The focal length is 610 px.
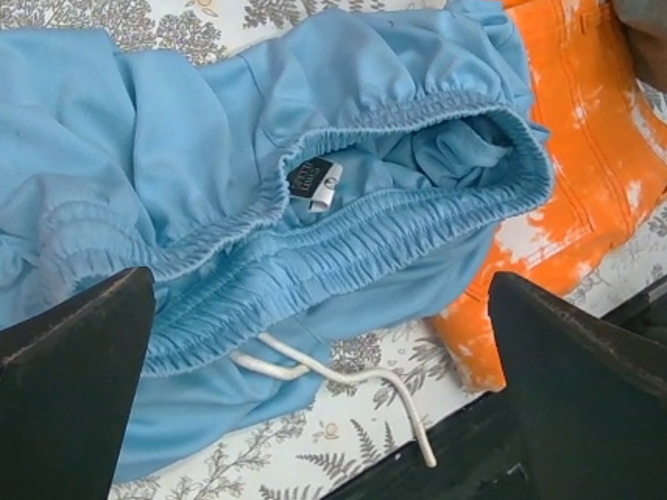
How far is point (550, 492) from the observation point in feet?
0.374

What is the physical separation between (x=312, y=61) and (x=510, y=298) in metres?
0.262

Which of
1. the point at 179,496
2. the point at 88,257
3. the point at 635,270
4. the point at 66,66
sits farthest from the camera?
the point at 635,270

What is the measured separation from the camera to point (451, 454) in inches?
17.98

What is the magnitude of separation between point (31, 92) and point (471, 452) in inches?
14.99

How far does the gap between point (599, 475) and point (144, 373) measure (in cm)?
20.4

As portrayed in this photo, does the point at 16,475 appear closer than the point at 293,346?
Yes

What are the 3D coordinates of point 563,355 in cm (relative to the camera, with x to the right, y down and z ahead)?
(3.9, 1.8, 10.6)

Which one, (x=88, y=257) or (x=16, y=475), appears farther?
(x=88, y=257)

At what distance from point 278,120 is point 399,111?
0.069 metres

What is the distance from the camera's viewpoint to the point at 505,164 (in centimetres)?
35.1

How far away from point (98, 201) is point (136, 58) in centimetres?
10.1

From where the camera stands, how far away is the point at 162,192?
307mm

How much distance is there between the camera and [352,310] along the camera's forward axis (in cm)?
37.5

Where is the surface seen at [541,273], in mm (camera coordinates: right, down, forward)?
(152, 17, 450)

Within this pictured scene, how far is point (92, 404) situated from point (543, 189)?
0.272 m

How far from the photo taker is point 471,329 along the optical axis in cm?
41.7

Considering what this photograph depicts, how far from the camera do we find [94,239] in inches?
9.05

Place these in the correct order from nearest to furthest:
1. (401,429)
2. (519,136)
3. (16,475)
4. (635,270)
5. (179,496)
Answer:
1. (16,475)
2. (519,136)
3. (179,496)
4. (401,429)
5. (635,270)

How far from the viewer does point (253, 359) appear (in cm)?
33.5

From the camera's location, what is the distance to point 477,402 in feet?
1.551

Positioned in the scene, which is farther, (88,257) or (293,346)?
(293,346)

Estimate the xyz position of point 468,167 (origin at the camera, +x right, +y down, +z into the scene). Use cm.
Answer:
(7.8, -4.8, 35.4)
